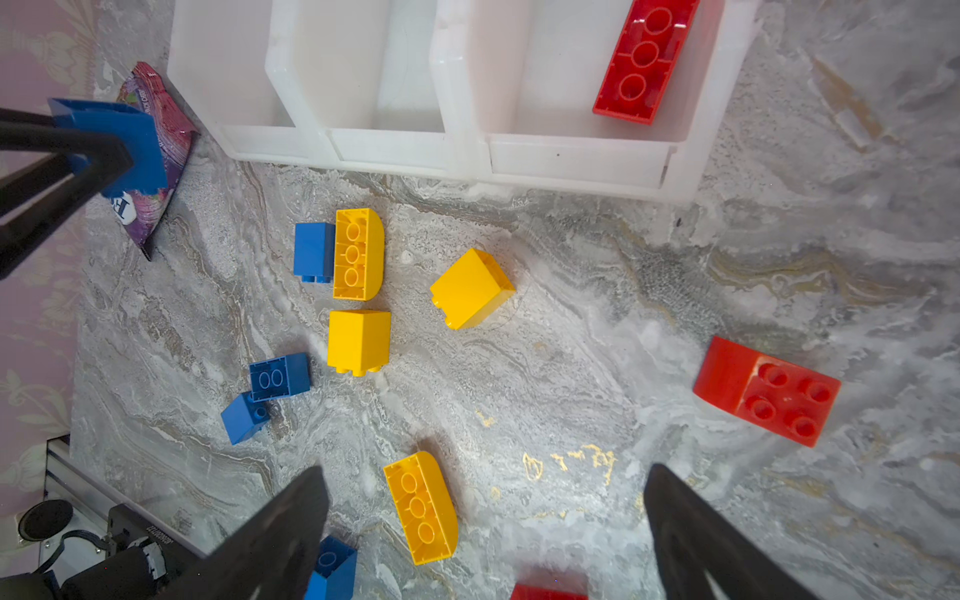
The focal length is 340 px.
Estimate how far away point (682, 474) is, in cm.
19.2
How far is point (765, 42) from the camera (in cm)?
17.8
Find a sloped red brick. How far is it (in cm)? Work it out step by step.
Pixel: (768, 393)
Opposite edges: (753, 423), (777, 359)
Apparent span = sqrt((777 - 753)**2 + (423 - 359)**2) = 68 px
Physical span ~ 3.1 cm
Distance from the camera = focal length * physical span / apparent span = 340 * 3.1 / 68 = 15.5 cm
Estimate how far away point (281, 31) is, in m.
0.20
